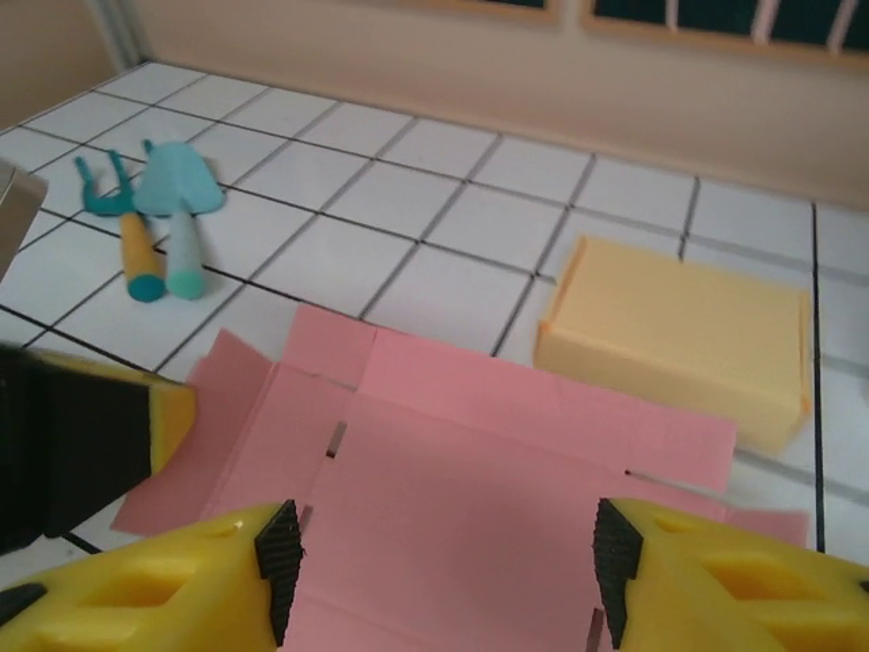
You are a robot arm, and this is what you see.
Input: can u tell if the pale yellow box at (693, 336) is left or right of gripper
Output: right
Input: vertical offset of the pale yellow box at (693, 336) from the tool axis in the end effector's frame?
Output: down: 7.1 cm
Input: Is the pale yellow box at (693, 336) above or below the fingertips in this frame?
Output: above
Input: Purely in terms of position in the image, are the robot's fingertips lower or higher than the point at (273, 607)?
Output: higher
